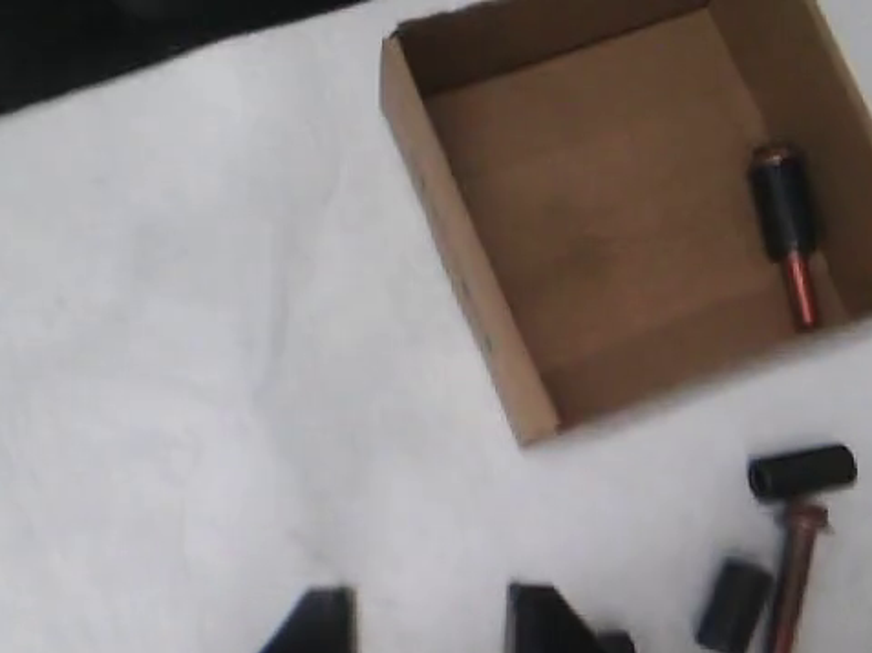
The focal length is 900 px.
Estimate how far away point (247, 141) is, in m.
0.355
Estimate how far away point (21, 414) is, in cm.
33.5
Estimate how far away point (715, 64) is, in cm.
36.6
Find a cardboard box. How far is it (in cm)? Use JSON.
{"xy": [604, 202], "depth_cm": 35.8}
